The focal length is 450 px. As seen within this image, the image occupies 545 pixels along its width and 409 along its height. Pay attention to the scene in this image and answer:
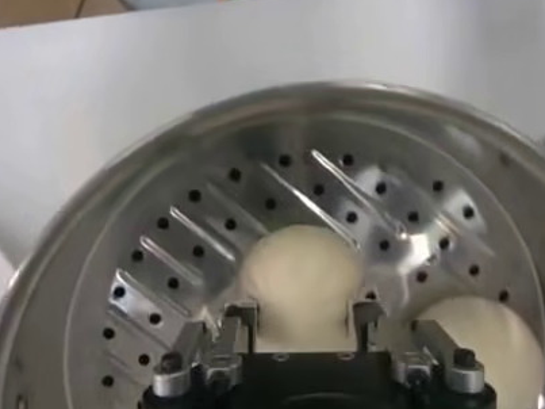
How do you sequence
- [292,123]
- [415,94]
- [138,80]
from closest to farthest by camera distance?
1. [415,94]
2. [292,123]
3. [138,80]

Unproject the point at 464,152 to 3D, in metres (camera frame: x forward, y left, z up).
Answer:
(0.243, -0.106, 0.029)

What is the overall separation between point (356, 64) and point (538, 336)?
0.25m

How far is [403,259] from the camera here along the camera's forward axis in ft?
0.84

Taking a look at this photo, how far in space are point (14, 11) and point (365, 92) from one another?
1.28m

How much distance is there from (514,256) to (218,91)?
25.9cm

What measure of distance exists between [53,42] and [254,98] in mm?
279

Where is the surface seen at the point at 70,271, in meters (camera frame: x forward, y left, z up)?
(0.226, 0.101, -0.034)

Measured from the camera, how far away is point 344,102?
0.20m

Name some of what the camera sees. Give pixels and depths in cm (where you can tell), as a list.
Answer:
- steamer (89, 278): 23.9 cm
- baozi (302, 270)

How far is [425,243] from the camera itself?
25.5 cm

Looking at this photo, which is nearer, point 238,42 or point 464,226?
point 464,226

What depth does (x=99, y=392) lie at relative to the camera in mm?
249

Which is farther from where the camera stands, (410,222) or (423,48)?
(423,48)

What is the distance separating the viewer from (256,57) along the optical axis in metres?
0.38

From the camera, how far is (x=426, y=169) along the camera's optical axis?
0.25 meters

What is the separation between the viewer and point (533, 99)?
15.66 inches

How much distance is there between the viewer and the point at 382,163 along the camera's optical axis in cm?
25.0
